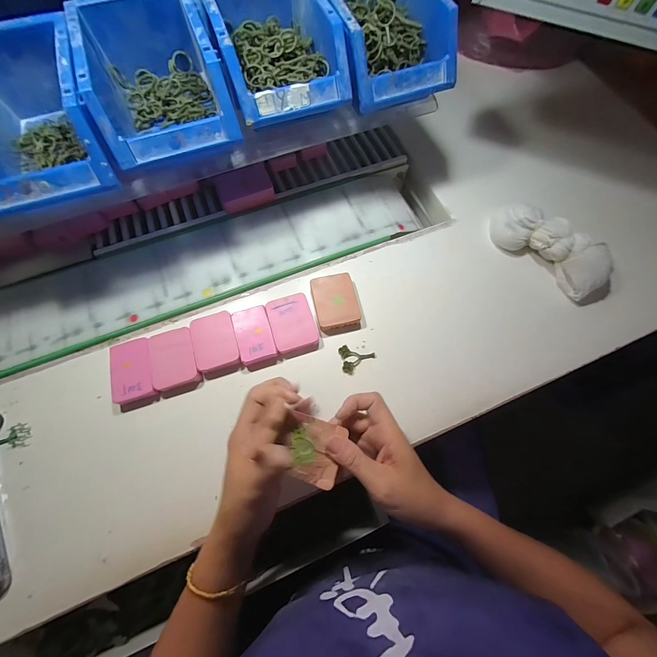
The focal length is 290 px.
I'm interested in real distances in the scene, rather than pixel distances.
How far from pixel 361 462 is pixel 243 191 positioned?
0.402m

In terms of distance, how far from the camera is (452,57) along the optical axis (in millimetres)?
327

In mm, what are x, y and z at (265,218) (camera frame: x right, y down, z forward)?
(-93, -161, 427)

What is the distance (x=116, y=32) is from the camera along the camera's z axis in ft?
1.052

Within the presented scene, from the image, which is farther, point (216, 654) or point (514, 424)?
point (514, 424)

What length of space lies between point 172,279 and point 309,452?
0.288 meters

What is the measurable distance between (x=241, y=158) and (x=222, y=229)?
113 mm

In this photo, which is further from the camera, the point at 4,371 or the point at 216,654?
the point at 4,371

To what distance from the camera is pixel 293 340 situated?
36.1 cm

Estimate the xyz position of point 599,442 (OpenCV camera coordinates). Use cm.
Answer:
(90.2, 37.8, 96.6)

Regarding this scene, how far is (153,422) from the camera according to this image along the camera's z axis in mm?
344

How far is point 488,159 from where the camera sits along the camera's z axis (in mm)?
497

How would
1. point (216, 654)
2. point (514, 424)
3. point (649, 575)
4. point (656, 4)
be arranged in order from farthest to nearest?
1. point (514, 424)
2. point (649, 575)
3. point (656, 4)
4. point (216, 654)

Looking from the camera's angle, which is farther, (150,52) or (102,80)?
(150,52)

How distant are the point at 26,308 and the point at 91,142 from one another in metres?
0.252

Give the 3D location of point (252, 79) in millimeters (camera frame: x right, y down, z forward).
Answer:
(-80, -262, 306)

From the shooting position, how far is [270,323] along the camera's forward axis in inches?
14.27

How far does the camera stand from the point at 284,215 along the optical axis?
16.91 inches

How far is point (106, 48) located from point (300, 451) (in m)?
0.483

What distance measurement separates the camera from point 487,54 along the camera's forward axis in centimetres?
57.3

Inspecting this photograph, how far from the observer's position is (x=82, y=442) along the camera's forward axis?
329 millimetres

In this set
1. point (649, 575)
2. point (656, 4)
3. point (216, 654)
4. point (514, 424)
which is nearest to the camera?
point (216, 654)

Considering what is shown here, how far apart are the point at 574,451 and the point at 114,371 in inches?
53.21
